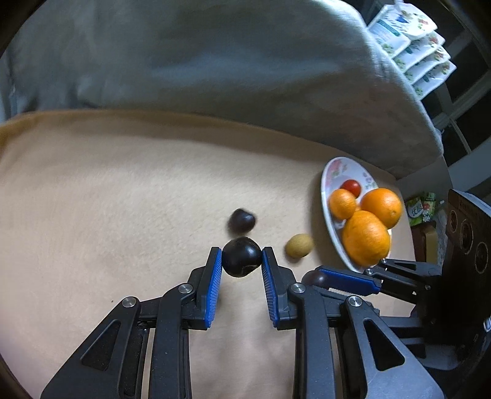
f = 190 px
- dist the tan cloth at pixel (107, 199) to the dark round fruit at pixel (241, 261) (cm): 13
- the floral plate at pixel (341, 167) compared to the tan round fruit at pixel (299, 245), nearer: tan round fruit
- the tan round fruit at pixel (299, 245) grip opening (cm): 3
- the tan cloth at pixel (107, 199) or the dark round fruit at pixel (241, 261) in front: dark round fruit
